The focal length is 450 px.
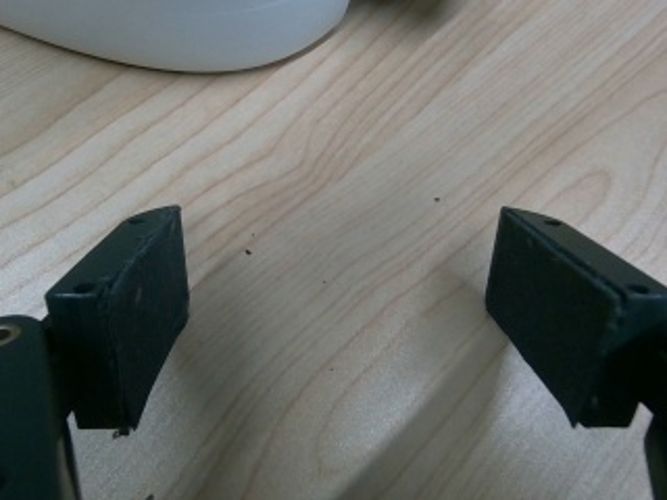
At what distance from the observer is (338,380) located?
9.8cm

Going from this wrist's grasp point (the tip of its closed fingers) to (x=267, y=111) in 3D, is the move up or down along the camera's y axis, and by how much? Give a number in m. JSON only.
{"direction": "up", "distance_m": 0.035}

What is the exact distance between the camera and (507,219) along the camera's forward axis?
8.6 cm

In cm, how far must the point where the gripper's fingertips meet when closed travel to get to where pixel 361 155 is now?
2.8

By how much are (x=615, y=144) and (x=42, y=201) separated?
0.155m

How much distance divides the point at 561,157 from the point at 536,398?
6.7 cm

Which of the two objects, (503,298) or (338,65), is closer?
(503,298)

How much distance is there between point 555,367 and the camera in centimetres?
7.5

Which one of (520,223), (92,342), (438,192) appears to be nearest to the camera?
(92,342)

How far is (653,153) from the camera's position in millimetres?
130

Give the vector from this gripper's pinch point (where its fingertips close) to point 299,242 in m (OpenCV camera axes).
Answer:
(-0.007, 0.003, 0.003)

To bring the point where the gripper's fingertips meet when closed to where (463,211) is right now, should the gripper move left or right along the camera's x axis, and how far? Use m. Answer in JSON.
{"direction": "right", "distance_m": 0.034}

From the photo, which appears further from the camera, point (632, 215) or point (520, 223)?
point (632, 215)

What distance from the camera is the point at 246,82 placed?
0.432 feet

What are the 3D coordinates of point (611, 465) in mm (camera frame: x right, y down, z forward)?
(56, 44, 94)

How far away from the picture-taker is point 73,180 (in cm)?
11.4

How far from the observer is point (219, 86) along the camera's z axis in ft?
0.428

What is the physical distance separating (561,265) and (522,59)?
0.315 ft

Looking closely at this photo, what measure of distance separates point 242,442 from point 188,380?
0.69 inches

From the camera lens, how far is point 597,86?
139 mm

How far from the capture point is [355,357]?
0.100 metres

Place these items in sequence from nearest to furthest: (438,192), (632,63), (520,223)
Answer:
1. (520,223)
2. (438,192)
3. (632,63)

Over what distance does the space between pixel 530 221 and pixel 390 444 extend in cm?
5.1

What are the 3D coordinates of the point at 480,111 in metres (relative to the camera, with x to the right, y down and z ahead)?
(0.042, -0.040, 0.132)

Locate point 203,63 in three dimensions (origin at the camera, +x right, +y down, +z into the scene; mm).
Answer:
(-37, -53, 126)
